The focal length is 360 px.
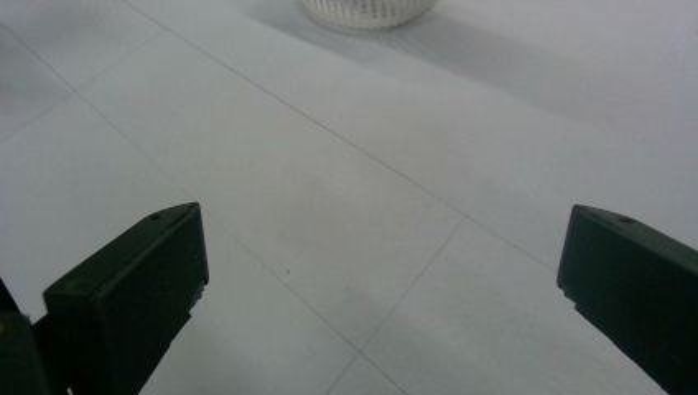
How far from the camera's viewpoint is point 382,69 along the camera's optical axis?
10.22 inches

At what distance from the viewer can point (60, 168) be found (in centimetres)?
25.0

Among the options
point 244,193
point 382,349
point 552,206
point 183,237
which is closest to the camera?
point 183,237

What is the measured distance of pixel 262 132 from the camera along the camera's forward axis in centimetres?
24.4

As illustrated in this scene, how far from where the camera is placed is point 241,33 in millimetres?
300

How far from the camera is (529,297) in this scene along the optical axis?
0.174 metres

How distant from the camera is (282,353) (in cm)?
17.4

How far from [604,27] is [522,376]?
250 mm

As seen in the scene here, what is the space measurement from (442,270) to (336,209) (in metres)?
0.067

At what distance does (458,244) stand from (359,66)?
151 mm

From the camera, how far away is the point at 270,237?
204 mm

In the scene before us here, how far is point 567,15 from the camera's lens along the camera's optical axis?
266 mm

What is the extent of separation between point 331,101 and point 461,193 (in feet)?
0.362

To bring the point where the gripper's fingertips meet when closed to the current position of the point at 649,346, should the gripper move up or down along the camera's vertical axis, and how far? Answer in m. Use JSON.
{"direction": "down", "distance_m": 0.021}

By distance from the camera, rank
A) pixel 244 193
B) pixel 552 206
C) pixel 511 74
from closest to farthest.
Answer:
pixel 552 206 < pixel 244 193 < pixel 511 74

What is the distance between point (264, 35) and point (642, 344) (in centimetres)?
30.7

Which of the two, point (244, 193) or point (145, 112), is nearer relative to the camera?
point (244, 193)

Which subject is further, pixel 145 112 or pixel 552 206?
pixel 145 112

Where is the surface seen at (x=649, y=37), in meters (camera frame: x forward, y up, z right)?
(0.247, 0.112, 0.210)

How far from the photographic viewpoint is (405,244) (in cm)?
19.3

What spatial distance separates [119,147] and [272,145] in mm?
114

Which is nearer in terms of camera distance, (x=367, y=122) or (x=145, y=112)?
(x=367, y=122)

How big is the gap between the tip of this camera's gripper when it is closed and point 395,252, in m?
0.084

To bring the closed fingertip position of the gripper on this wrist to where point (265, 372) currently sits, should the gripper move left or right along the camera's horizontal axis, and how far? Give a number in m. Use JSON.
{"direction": "left", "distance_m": 0.048}

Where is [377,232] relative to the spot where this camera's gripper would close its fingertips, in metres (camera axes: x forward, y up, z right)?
(0.086, -0.011, 0.008)

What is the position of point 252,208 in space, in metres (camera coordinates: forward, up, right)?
(0.216, -0.006, -0.057)

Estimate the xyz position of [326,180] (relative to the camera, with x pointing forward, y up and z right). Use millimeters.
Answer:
(219, 11, -13)
